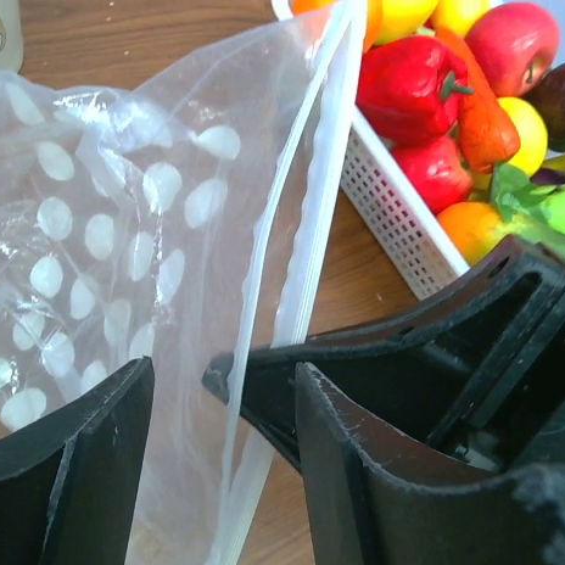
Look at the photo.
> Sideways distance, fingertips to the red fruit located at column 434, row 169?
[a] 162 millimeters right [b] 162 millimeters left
a
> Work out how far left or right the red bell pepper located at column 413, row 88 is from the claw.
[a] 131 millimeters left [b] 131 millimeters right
b
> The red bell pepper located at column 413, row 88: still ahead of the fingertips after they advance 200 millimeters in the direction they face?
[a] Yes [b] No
a
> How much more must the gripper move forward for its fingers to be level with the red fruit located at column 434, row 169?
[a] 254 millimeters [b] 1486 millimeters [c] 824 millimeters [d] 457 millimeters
a
